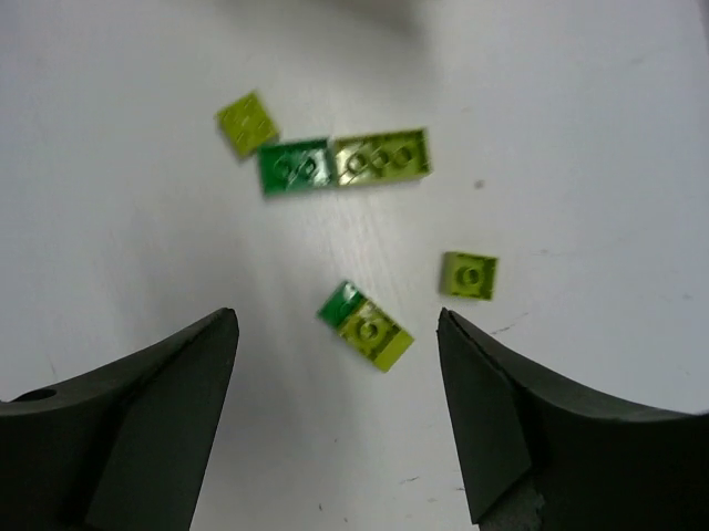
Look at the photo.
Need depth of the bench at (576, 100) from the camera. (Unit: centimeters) About 33.3 centimeters.
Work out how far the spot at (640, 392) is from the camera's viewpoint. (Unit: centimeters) That's 35.5 centimeters.
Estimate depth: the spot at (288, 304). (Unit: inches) 12.2 inches, roughly.
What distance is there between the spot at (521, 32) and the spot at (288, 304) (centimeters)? approx 26.8 centimeters
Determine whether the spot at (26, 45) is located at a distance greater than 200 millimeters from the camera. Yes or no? yes
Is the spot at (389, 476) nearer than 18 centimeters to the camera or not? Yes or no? no
